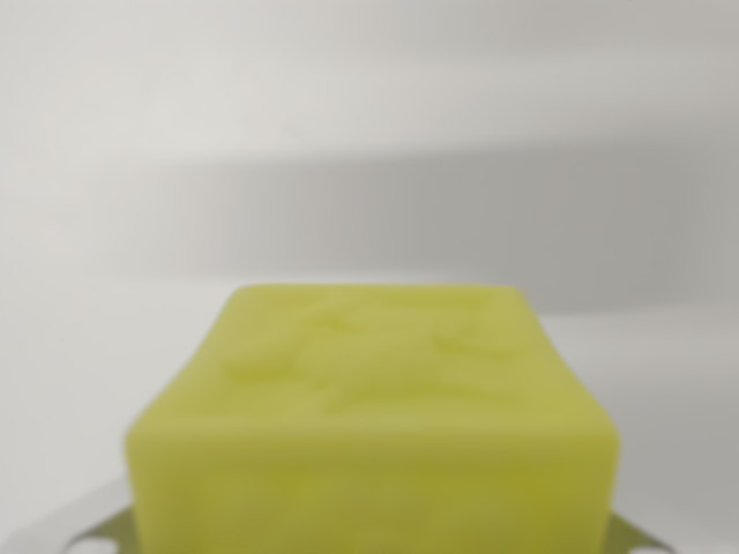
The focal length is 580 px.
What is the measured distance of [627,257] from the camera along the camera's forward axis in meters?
0.217

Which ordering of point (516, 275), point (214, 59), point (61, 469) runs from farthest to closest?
point (61, 469), point (516, 275), point (214, 59)

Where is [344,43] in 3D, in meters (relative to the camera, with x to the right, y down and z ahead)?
(-0.011, -0.079, 0.196)

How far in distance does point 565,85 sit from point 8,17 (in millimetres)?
188

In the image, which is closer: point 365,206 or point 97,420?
point 365,206

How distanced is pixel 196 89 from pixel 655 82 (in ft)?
0.511

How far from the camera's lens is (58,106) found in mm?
203

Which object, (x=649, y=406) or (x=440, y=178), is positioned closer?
(x=440, y=178)

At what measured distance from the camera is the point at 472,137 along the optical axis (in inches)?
8.06

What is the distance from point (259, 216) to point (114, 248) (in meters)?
0.055

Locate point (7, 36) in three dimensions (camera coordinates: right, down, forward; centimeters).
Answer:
(-12.5, -8.1, 19.7)

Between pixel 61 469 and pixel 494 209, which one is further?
pixel 61 469

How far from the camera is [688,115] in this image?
0.664ft

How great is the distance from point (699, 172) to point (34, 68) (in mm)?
232

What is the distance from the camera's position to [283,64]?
0.651 ft

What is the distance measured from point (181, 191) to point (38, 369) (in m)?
0.094

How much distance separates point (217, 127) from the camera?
205 millimetres

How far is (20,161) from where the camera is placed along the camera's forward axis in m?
0.208

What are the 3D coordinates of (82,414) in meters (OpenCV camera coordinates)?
(-0.119, 0.055, 0.237)

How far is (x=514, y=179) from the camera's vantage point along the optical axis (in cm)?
20.9

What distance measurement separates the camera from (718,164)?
0.207 meters

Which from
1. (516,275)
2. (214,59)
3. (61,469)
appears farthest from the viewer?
(61,469)

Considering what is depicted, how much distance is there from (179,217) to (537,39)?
5.47 inches
